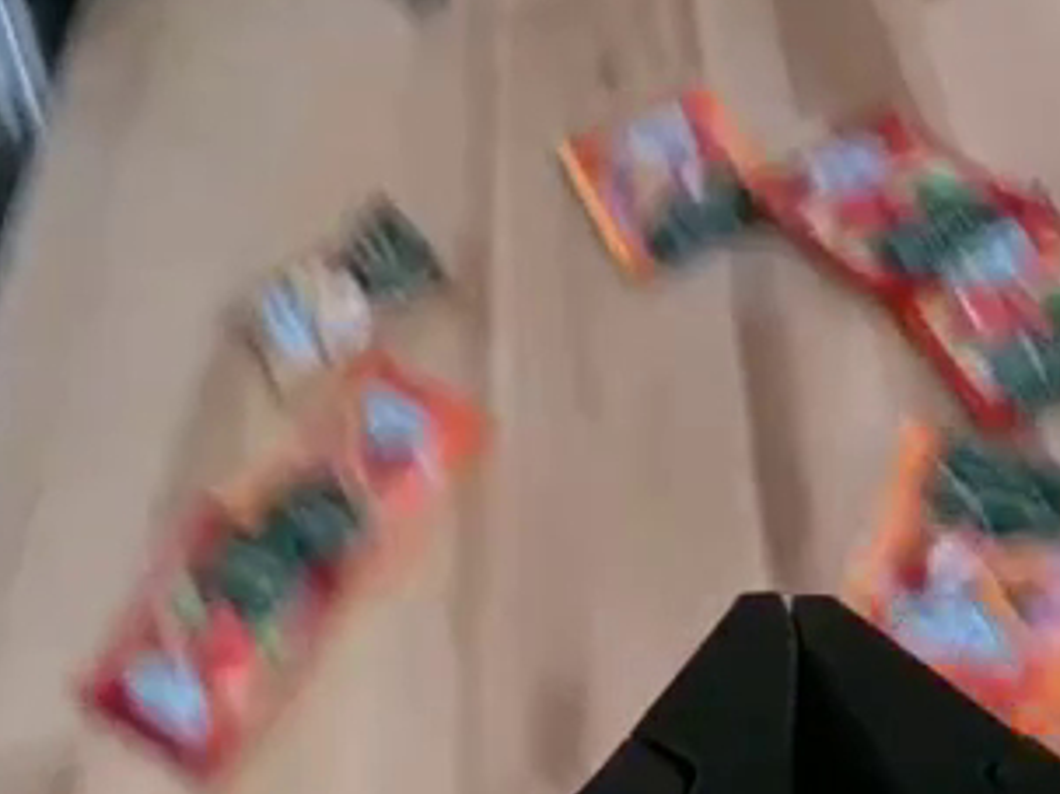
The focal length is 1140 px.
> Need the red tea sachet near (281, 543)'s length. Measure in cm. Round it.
14 cm
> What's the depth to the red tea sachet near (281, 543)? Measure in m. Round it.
0.38 m
